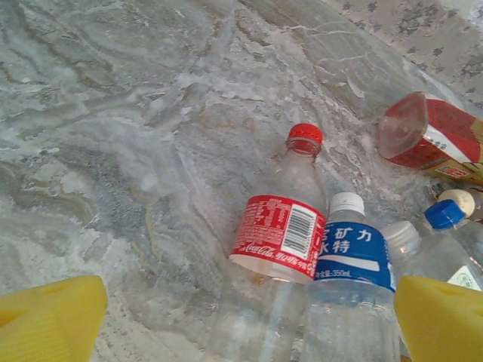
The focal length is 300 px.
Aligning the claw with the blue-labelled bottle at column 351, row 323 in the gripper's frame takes 6.6 centimeters to the right and 9.3 centimeters down.
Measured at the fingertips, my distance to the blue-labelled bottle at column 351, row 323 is 13.0 centimeters.
